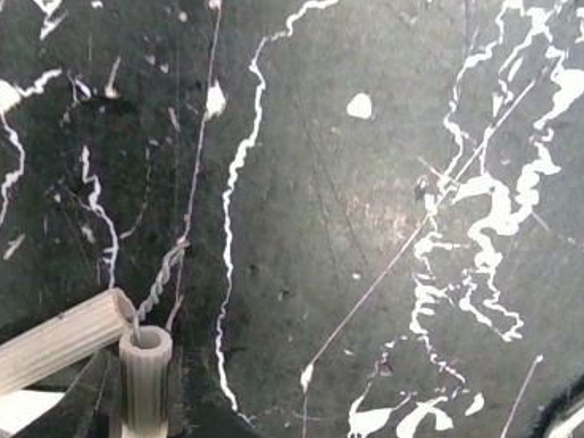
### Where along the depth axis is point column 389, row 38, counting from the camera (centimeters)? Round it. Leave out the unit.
13

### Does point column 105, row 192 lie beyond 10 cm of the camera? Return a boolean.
true

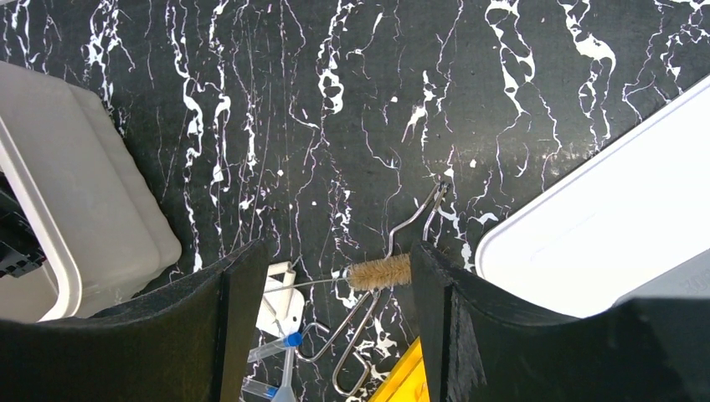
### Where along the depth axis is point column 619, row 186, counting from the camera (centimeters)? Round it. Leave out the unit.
26

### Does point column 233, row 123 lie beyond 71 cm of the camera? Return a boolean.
false

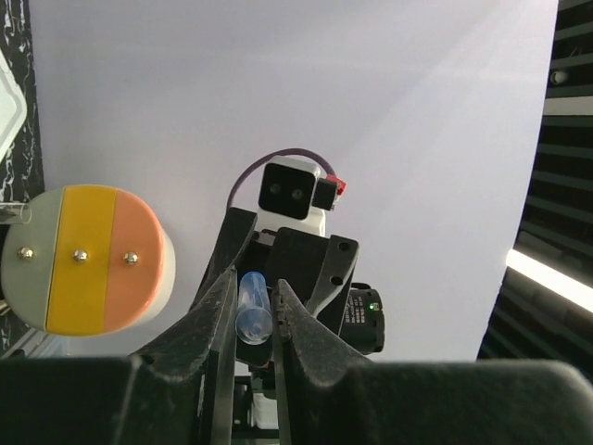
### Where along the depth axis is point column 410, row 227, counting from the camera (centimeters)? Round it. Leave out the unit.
87

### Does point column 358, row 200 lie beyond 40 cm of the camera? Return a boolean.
true

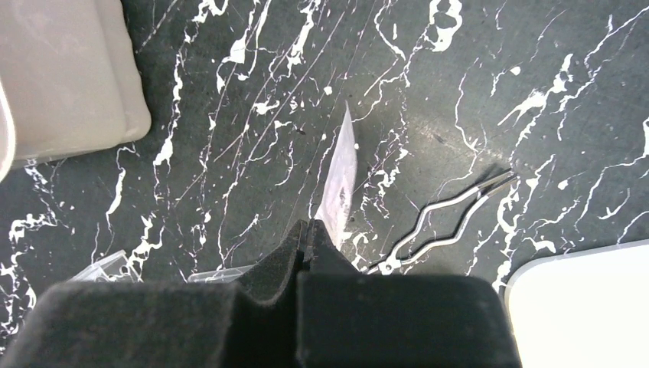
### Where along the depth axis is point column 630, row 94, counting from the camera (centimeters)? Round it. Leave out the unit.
23

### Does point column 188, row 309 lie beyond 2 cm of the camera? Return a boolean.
true

